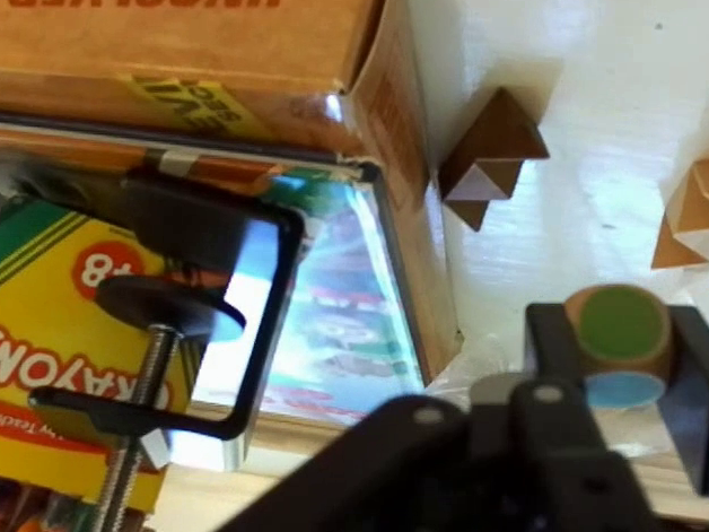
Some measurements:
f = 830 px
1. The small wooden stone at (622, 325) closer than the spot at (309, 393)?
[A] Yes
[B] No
A
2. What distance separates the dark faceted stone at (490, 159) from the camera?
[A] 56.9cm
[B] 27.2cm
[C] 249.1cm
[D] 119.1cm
B
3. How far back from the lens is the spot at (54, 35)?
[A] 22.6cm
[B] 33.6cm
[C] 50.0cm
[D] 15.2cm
A
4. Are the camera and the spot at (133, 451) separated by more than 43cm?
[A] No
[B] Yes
A
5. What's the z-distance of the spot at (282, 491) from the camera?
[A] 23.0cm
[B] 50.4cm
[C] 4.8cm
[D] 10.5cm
D
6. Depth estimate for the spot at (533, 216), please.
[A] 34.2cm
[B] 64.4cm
A
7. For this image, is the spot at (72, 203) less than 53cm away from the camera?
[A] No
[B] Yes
B
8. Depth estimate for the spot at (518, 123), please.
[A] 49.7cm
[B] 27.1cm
B
